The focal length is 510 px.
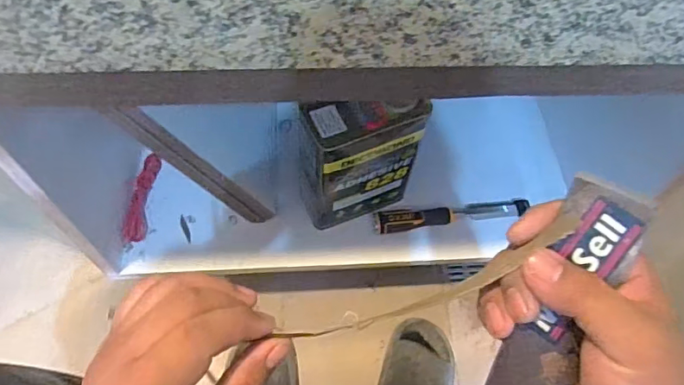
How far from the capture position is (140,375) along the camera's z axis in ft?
0.79

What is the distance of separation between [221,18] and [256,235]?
541mm

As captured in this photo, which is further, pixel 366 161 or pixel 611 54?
pixel 366 161

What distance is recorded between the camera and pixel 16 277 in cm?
97.1

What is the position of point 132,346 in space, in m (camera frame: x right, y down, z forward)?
(-0.096, 0.070, 0.247)

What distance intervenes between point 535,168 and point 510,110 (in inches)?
4.20

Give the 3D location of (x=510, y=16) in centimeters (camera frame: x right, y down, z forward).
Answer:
(11.7, -12.2, 34.5)

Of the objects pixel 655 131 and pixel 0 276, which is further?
pixel 0 276

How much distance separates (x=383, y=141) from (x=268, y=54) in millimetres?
335

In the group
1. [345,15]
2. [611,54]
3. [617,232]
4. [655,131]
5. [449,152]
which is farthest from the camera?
[449,152]

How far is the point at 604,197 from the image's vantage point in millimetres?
252

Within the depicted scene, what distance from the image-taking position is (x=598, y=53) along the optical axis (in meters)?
0.38

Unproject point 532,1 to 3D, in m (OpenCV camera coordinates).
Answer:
(0.128, -0.129, 0.333)

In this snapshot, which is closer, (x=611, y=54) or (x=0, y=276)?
(x=611, y=54)

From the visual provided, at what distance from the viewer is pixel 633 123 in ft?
2.29

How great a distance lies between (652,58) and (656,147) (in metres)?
0.34

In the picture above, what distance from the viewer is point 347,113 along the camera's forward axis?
66.1cm

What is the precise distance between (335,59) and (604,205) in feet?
0.68

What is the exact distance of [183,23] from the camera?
33.3 centimetres

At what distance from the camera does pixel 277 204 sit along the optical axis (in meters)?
0.84

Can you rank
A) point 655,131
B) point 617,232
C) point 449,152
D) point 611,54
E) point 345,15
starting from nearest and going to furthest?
point 617,232 < point 345,15 < point 611,54 < point 655,131 < point 449,152

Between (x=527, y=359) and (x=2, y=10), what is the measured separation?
0.36 metres

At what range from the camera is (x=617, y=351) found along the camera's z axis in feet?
0.76
